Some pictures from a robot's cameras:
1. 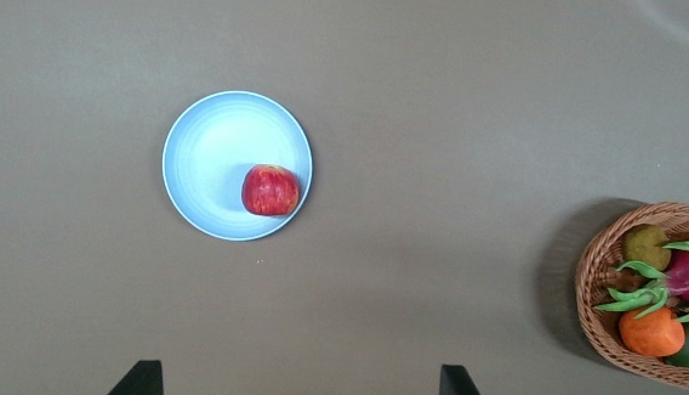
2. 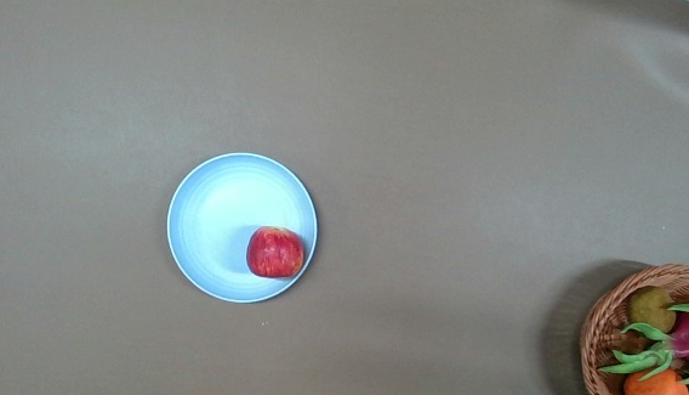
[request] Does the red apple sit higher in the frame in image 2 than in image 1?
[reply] no
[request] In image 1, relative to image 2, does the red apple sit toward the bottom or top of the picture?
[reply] top
